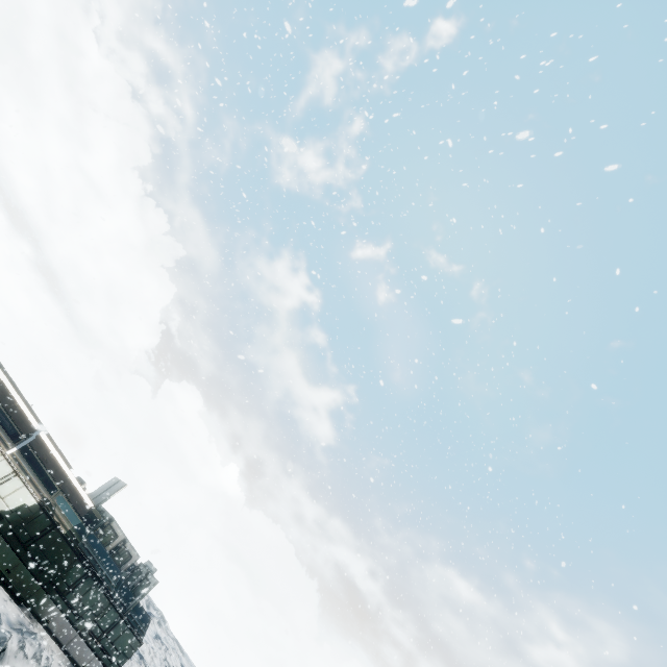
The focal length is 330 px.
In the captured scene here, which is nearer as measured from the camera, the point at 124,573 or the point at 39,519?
the point at 39,519

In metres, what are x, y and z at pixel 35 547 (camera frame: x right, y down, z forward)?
(-15.95, 11.48, 17.88)

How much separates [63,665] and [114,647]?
250 centimetres

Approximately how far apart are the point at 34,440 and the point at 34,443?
202 mm

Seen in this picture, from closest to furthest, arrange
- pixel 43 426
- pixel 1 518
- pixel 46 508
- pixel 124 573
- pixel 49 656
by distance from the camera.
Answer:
1. pixel 49 656
2. pixel 1 518
3. pixel 46 508
4. pixel 43 426
5. pixel 124 573

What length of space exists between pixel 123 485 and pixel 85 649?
9730 mm

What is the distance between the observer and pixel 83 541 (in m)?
19.1

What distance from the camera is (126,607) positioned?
2080 cm

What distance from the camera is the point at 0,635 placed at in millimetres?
13625

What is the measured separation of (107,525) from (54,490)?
5.69m

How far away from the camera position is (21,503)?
17703 millimetres

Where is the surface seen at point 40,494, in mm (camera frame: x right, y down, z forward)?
(-16315, 8955, 18547)

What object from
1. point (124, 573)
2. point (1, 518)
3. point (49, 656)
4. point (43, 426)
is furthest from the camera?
point (124, 573)

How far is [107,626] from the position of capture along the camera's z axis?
19594mm

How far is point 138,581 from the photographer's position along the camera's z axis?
2267 cm

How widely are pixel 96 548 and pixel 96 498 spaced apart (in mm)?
7362

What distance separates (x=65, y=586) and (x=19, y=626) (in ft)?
9.32

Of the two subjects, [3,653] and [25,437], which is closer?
[3,653]

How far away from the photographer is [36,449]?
65.8ft

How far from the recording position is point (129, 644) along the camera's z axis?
2022 centimetres

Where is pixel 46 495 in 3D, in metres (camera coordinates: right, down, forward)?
(-16.22, 9.16, 18.84)

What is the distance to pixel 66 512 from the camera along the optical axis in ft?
64.1

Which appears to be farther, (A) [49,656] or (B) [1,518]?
(B) [1,518]
